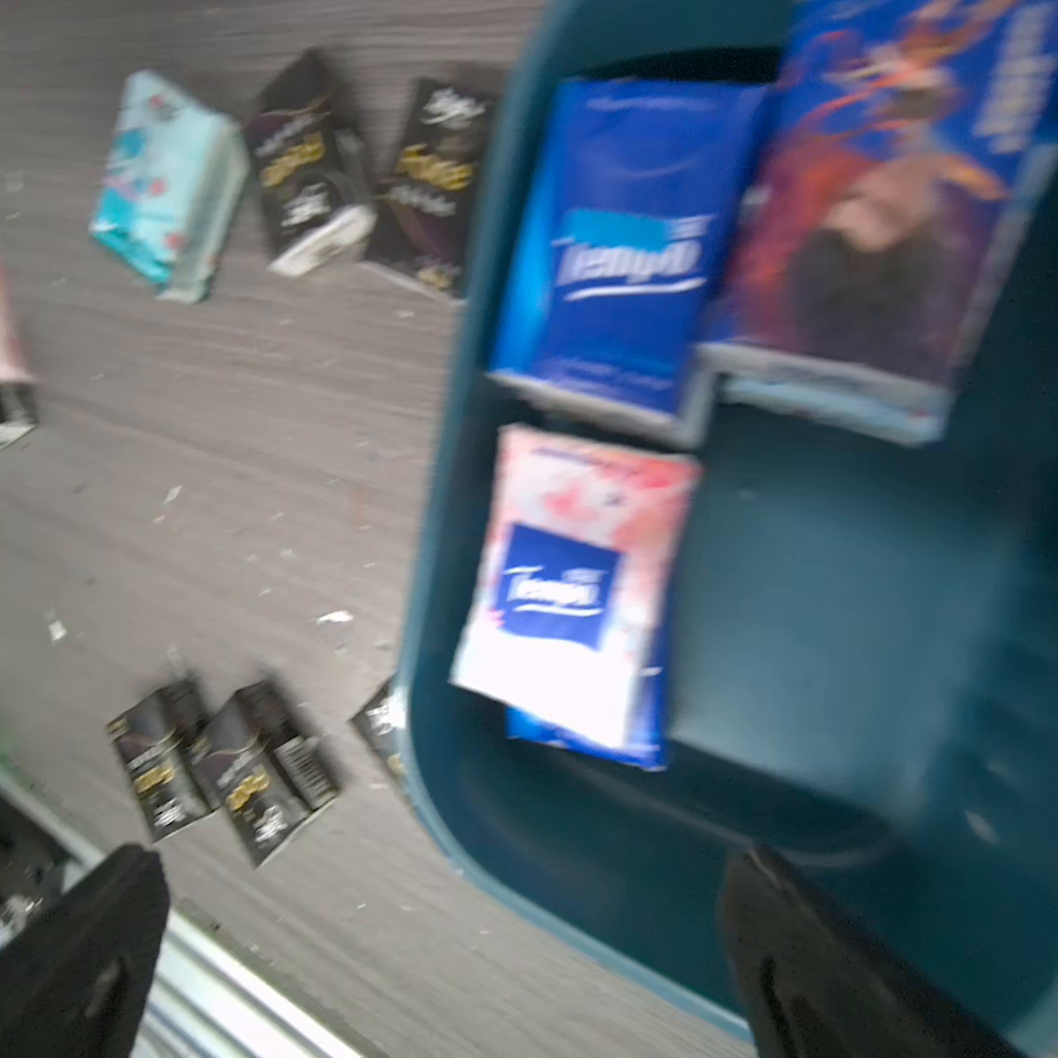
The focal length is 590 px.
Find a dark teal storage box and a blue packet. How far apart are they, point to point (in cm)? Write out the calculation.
Dark teal storage box: pixel (970, 622), depth: about 17.1 cm
Blue packet: pixel (646, 156), depth: about 14.6 cm
Gap in the image plane: about 15.1 cm
Depth gap = 17.1 - 14.6 = 2.5 cm
Straight-line distance = sqrt(gap in the image plane^2 + depth gap^2) = sqrt(15.1^2 + 2.5^2) = 15.3 cm
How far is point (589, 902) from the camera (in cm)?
17.2
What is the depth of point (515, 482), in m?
0.167
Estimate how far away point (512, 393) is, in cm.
17.2
